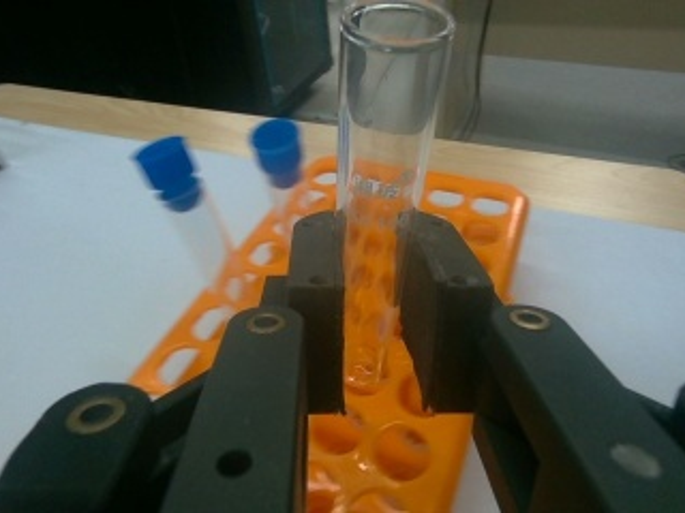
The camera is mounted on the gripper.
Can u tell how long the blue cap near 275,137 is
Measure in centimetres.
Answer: 2.2 centimetres
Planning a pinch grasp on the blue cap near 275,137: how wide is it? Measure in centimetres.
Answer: 1.4 centimetres
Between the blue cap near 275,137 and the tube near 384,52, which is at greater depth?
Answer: the blue cap
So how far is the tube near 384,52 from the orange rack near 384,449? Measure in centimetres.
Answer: 12.6 centimetres
